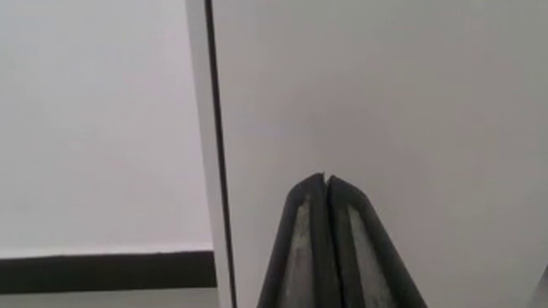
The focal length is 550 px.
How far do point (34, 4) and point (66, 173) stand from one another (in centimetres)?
19.4

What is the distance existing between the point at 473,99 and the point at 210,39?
0.14 metres

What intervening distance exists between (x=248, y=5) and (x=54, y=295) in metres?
0.61

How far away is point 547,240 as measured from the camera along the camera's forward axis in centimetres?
35.6

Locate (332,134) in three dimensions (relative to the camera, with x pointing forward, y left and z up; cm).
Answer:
(29.2, -3.1, 0.9)

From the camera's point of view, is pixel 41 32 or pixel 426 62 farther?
pixel 41 32

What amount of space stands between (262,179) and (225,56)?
75 mm

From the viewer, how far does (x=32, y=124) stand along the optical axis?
596 millimetres

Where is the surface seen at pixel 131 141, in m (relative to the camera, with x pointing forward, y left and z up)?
(0.613, 0.155, 0.012)

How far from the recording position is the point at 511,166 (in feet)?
1.04

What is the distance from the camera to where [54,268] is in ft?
2.32

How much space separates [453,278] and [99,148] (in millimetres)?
409

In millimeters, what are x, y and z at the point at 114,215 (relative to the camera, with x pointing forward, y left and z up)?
(672, 194, -75)

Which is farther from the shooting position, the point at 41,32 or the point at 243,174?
the point at 41,32

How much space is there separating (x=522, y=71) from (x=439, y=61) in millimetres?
44

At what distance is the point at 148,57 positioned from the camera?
55.7 cm

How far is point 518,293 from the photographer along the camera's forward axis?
1.278ft

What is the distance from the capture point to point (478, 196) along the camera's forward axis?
12.95 inches

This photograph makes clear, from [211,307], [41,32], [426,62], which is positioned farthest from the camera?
[211,307]

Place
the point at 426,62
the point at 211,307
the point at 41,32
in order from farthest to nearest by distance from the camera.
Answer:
1. the point at 211,307
2. the point at 41,32
3. the point at 426,62

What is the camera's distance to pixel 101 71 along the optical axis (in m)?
0.56

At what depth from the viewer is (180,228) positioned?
0.69 m
